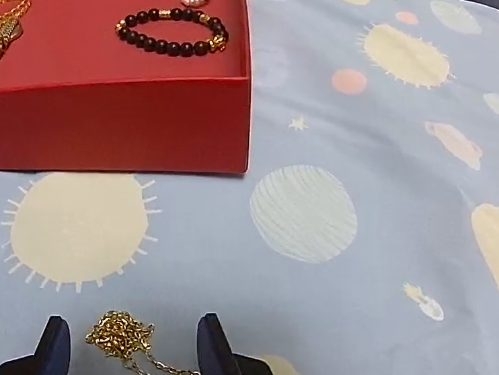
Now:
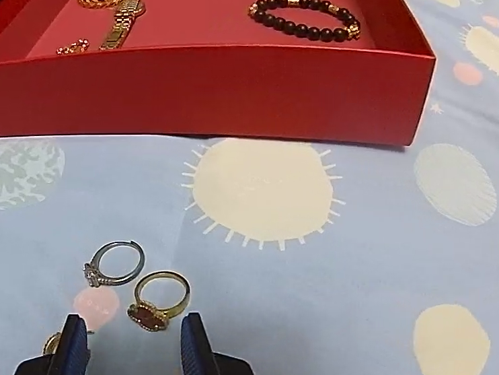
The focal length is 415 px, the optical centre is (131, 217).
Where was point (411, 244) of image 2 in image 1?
[225, 285]
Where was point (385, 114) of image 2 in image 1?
[213, 141]
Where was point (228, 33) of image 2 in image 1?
[89, 54]
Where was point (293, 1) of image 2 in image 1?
[164, 13]
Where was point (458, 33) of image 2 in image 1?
[356, 34]
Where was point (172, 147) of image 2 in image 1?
[3, 183]
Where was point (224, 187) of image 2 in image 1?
[39, 225]
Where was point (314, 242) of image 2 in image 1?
[111, 285]
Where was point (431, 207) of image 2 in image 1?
[262, 242]
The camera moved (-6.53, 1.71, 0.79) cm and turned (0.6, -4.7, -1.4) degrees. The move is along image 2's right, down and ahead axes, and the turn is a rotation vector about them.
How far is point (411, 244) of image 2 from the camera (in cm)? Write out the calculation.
In image 1: (225, 285)
Lens distortion: too large to triangulate
Estimated depth ≈ 13.8 cm
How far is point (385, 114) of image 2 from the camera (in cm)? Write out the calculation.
In image 1: (213, 141)
Lens distortion: too large to triangulate
Estimated depth ≈ 14.9 cm
